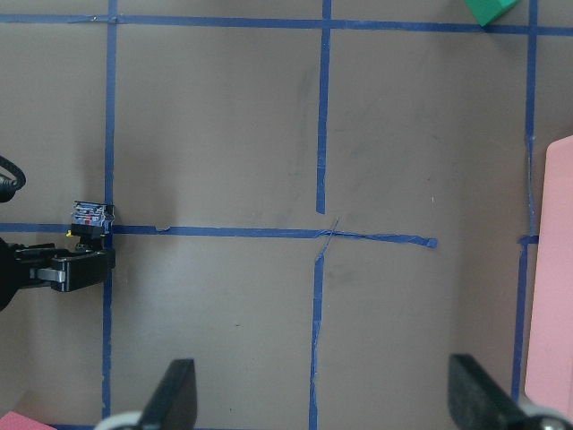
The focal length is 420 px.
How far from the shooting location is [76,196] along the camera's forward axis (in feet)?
1.55

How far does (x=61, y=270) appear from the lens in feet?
1.18

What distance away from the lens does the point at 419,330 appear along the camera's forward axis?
48.2 centimetres

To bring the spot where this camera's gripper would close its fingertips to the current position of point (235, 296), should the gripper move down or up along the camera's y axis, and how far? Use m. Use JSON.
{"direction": "down", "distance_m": 0.034}

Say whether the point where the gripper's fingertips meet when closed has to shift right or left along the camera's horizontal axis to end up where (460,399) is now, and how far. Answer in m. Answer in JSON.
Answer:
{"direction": "right", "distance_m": 0.044}

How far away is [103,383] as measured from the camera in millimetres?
485

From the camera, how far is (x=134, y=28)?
0.46 meters

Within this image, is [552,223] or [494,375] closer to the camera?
[552,223]

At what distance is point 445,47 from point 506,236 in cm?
22.5

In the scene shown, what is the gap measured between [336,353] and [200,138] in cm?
29.2

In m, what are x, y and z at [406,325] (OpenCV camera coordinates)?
(0.137, 0.127, 0.482)

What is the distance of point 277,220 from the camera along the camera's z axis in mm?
475

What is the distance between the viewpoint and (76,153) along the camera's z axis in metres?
0.47

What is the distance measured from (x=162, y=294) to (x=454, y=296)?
337 mm

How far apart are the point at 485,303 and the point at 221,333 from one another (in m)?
0.31

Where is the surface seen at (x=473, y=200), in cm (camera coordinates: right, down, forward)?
(21.1, -1.8, 47.3)

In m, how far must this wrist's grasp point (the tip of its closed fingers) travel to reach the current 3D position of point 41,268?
0.30

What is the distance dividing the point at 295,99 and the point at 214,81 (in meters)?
0.09

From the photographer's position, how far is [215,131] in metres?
0.47

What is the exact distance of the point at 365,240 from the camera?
1.561 feet

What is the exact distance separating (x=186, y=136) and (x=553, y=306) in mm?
437

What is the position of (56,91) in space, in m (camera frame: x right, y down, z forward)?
(-0.259, -0.140, 0.465)

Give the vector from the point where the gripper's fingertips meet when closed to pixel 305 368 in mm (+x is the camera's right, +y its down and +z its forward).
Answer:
(9, 120, 324)
